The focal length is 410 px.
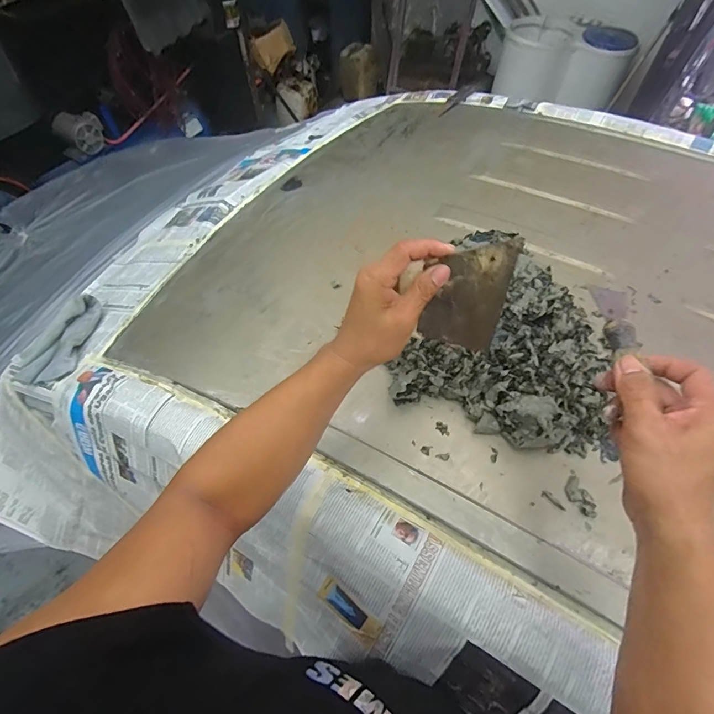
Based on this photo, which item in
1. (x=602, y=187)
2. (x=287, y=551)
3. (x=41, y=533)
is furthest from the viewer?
(x=41, y=533)

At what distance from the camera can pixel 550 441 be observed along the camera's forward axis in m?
0.48

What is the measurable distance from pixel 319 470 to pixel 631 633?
34.0cm

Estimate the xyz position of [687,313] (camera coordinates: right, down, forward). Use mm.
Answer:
(491, -64, 609)

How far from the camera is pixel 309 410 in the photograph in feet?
1.26

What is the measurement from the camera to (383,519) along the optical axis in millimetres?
477

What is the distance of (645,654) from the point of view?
0.28 metres

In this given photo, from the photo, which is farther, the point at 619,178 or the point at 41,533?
the point at 41,533

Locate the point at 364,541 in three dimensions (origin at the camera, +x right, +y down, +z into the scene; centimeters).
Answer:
(0.8, 21.0, 46.7)

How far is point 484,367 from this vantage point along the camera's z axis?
1.704 feet

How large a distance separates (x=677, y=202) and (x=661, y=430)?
670mm

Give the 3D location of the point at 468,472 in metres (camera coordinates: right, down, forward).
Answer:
(0.135, 0.139, 0.496)

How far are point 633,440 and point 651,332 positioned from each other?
379 mm

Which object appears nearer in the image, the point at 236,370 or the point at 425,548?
the point at 425,548

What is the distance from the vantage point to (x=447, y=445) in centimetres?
51.5

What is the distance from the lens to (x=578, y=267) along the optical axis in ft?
2.15

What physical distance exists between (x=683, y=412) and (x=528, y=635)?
270mm

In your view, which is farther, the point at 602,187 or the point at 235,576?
the point at 602,187

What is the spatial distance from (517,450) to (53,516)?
0.94 metres

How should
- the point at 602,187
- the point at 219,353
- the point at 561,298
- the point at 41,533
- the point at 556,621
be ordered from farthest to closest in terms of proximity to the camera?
the point at 41,533 > the point at 602,187 > the point at 219,353 > the point at 561,298 > the point at 556,621

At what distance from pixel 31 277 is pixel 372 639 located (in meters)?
1.50

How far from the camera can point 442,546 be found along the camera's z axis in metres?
0.46

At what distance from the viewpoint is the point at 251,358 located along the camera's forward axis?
0.62 m
